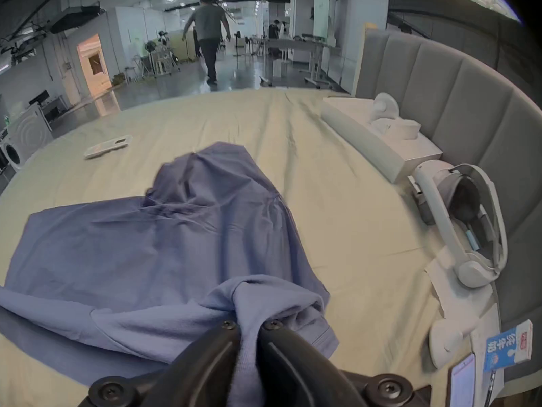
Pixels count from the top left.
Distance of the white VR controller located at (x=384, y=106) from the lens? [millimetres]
290
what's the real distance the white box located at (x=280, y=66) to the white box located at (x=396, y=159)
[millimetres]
3599
